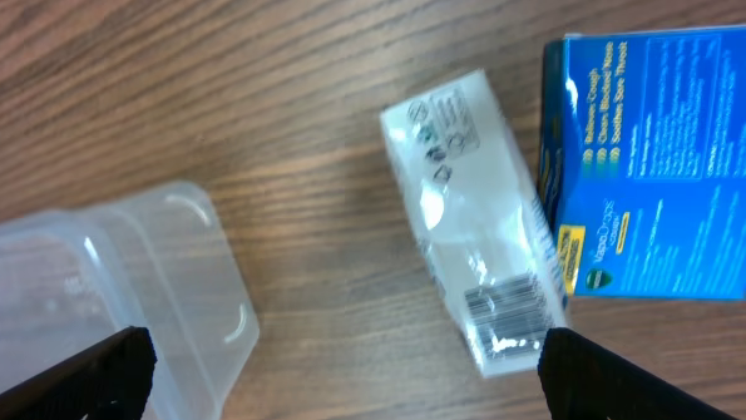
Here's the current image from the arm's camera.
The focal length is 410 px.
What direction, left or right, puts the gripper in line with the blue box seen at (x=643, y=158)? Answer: right
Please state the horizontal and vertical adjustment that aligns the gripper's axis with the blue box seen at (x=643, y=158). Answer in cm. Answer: right by 12.0 cm, then up by 2.0 cm
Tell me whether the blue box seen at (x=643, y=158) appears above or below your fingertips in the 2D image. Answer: above
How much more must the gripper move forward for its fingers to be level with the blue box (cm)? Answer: 8.2 cm
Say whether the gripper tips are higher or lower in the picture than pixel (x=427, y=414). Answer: higher
